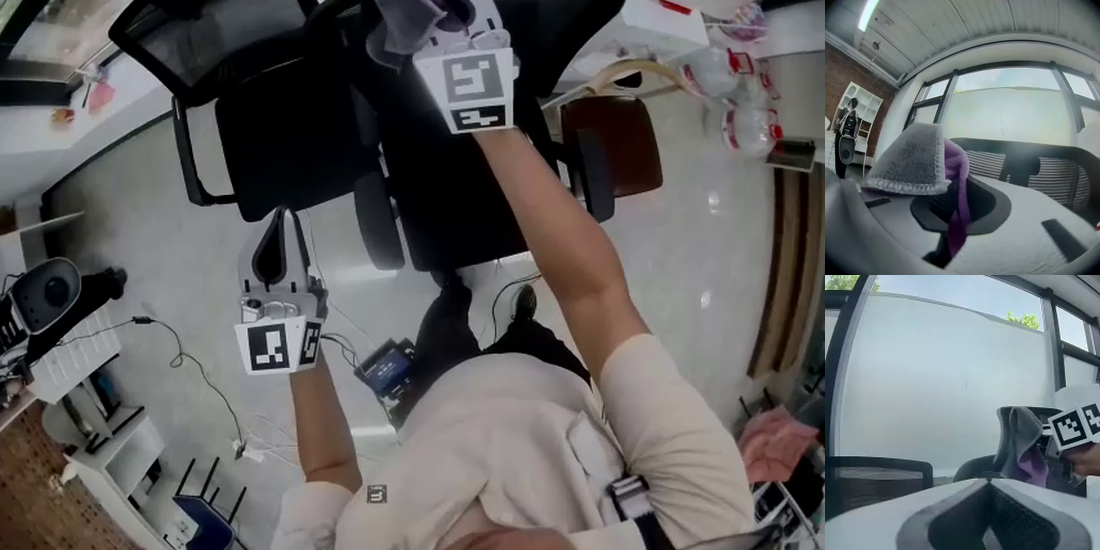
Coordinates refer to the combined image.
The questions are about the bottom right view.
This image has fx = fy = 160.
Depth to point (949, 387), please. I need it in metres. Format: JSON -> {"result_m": 1.101}
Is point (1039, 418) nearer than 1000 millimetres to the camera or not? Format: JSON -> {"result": true}
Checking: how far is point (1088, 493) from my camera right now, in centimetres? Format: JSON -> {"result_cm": 57.7}
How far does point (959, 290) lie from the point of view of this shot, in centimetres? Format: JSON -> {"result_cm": 116.4}
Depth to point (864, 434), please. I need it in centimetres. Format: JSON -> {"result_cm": 95.5}
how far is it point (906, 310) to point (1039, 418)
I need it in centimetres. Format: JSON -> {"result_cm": 115.6}
